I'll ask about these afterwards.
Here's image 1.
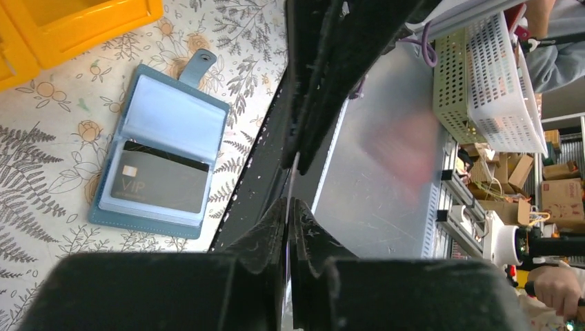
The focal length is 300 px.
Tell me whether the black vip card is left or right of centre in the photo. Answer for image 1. Left
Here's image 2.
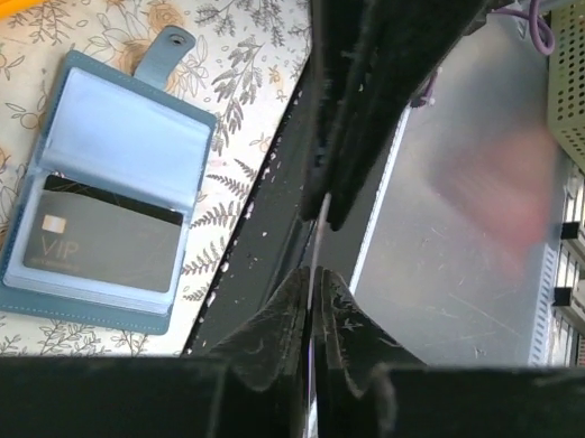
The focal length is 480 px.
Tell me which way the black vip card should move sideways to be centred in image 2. Right
